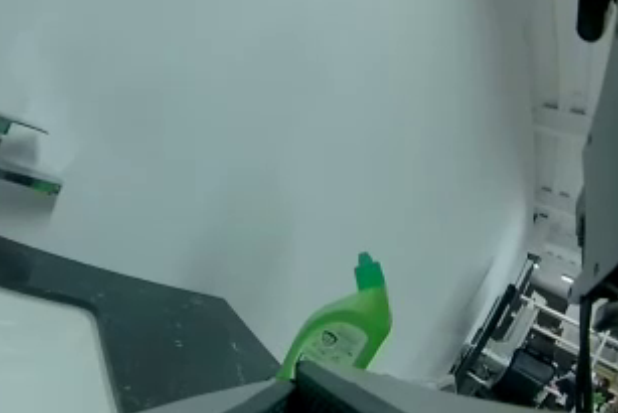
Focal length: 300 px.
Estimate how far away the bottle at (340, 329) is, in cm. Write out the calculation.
True span ≈ 8.0 cm
Endpoints: (317, 312), (375, 355)
Apparent span = sqrt((375 - 317)^2 + (355 - 312)^2) = 72 px
Distance = focal length * true span / apparent span = 300 * 8.0 / 72 = 33.3 cm
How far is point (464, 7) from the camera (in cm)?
91.0
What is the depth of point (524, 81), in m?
1.620
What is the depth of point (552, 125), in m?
1.983
